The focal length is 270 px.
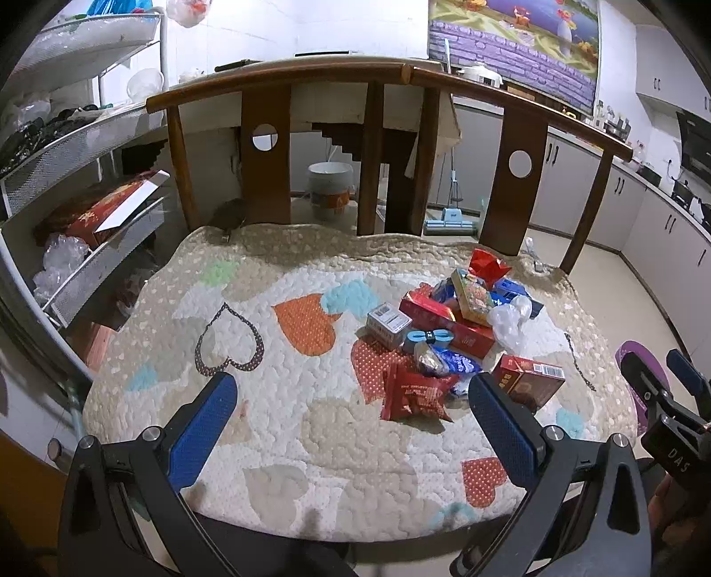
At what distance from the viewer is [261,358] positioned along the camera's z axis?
0.328 meters

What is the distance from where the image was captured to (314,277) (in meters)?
0.459

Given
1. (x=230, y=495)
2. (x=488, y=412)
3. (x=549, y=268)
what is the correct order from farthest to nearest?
(x=549, y=268) → (x=230, y=495) → (x=488, y=412)

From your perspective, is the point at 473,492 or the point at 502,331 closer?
the point at 473,492

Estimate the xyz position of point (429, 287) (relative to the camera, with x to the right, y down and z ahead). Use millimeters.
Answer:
(127, -13, 444)

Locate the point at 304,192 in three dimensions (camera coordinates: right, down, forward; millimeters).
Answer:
(-325, -683, 1707)

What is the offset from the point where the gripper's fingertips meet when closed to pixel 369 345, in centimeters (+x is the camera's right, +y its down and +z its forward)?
(2.0, 3.0, 21.4)

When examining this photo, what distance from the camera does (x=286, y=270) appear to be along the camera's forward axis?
1.543 feet

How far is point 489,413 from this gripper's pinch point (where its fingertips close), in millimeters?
69

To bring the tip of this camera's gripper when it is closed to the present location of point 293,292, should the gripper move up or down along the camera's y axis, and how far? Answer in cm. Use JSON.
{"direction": "up", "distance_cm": 3.9}

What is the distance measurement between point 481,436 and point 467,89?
0.486 metres

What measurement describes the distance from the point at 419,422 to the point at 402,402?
3.3 centimetres

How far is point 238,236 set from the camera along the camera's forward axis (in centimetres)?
51.0

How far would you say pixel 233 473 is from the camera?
21.2cm

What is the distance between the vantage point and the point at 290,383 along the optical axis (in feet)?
0.992

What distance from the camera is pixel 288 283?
444mm

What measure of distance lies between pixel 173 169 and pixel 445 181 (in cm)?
152.1

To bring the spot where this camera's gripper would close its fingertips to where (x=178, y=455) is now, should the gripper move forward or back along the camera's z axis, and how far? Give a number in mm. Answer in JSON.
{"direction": "back", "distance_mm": 73}

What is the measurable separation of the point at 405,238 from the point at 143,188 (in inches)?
20.44

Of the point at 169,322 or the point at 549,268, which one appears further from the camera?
the point at 549,268

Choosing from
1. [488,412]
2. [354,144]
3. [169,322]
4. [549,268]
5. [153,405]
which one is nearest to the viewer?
[488,412]

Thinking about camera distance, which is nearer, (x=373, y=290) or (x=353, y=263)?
(x=373, y=290)

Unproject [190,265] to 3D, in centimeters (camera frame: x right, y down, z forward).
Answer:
(-32.5, -6.0, 47.2)

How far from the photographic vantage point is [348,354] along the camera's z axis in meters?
0.334

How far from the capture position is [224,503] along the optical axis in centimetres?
18.6

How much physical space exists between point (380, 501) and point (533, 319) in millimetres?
368

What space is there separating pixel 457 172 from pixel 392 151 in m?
1.313
